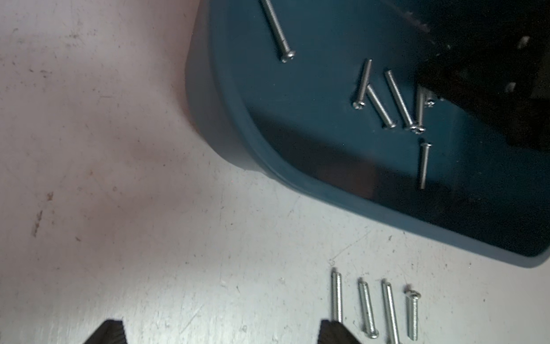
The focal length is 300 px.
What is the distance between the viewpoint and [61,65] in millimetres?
112

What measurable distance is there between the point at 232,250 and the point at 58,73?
11.4cm

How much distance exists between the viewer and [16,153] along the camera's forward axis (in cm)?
10.2

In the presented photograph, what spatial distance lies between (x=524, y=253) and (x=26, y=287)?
254 millimetres

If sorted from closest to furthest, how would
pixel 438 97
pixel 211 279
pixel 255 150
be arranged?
pixel 255 150 < pixel 211 279 < pixel 438 97

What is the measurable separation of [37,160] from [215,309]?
10.7 cm

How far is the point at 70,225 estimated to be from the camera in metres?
0.113

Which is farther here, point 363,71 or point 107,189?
point 363,71

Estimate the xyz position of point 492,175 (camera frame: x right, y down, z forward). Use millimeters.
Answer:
(153, 2, 250)

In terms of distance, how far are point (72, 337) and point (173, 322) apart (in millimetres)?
45

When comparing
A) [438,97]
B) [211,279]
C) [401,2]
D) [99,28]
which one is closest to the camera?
[99,28]

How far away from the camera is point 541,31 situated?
0.190m

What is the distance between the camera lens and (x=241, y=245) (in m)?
0.161

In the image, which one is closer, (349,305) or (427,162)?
(349,305)

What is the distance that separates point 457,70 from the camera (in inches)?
9.09

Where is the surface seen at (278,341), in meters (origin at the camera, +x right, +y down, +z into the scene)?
(0.000, 0.090, 0.175)

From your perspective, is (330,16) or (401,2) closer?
(330,16)

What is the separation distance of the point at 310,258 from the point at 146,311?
9.8 centimetres

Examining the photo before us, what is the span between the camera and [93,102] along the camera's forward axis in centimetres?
11.9

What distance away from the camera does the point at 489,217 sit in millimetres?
238

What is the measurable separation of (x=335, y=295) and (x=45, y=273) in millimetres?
161

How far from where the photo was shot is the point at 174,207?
0.140 m

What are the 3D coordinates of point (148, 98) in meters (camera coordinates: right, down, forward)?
(-0.060, -0.033, 0.133)
